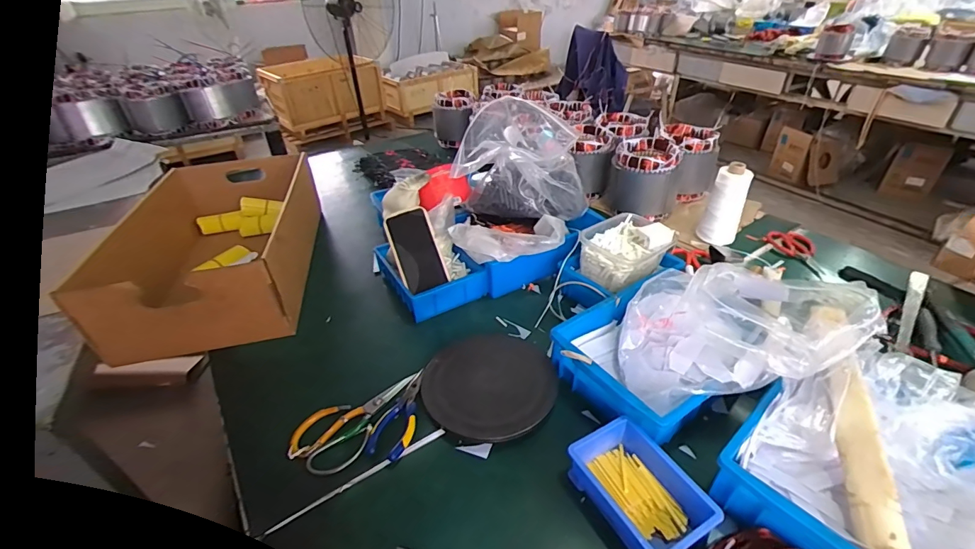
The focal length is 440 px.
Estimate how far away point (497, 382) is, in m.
0.634
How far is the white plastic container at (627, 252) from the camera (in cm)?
80.4
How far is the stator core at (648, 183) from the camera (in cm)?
105.5
